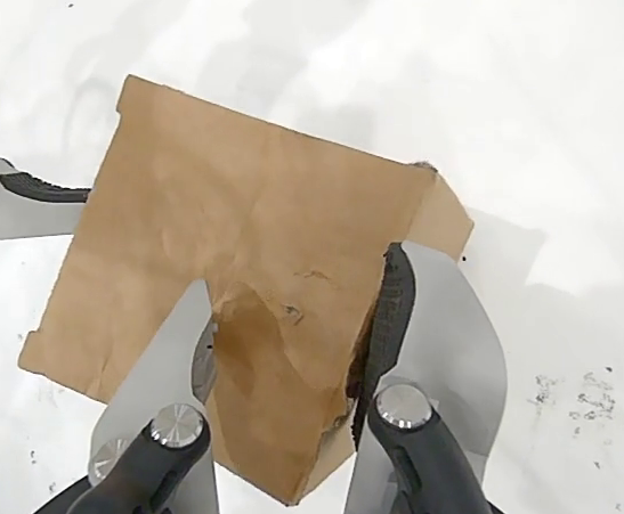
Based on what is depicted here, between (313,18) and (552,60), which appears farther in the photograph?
(313,18)

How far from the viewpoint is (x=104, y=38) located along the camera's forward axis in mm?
294

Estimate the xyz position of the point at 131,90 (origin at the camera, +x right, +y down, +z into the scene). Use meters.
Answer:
(-0.047, -0.042, 0.141)

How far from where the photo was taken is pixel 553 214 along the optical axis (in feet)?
0.61

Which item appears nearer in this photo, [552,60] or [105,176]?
[105,176]

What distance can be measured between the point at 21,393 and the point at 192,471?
254mm

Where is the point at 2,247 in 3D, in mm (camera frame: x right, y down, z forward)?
(-180, -5, 309)

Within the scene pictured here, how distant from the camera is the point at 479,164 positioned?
200 mm

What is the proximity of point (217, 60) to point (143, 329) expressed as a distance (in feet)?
0.55

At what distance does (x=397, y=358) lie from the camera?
88mm

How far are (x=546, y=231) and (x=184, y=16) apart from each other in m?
0.20

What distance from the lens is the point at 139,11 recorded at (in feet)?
0.94

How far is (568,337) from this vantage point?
0.18m

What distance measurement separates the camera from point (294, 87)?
9.37 inches

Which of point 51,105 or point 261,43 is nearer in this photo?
point 261,43

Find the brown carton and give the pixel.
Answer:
(250, 196)

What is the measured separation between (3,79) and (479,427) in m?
0.35

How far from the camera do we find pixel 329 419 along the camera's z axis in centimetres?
11.9
